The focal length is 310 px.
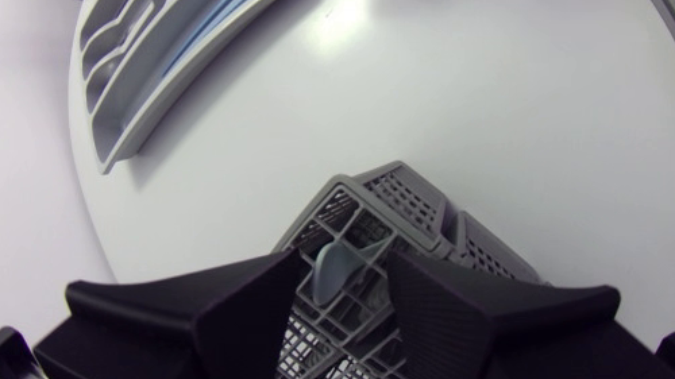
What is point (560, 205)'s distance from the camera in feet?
0.62

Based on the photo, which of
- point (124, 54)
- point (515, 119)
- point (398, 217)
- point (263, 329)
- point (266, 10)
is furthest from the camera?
point (124, 54)

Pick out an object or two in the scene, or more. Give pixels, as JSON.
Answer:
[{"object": "basket", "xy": [398, 205]}, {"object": "grey-blue cutlery handle", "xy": [334, 270]}]

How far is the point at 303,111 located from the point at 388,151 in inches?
3.24

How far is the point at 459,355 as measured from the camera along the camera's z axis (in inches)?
2.06

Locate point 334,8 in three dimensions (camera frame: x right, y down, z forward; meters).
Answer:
(-0.003, -0.154, 0.229)

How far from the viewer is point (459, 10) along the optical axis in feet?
0.63

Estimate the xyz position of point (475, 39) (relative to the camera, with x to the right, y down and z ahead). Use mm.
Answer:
(104, -111, 193)

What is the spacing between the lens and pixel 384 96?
0.23 m

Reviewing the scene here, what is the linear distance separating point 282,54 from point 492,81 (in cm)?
18.0

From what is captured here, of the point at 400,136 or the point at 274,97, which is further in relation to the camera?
the point at 274,97

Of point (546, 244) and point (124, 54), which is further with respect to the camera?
point (124, 54)

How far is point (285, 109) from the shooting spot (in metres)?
0.26

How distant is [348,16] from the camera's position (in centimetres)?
22.6

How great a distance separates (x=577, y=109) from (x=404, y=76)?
140 millimetres

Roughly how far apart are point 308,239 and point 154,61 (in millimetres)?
324

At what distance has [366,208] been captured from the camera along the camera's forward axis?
5.02 inches

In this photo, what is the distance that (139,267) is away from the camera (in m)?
0.42
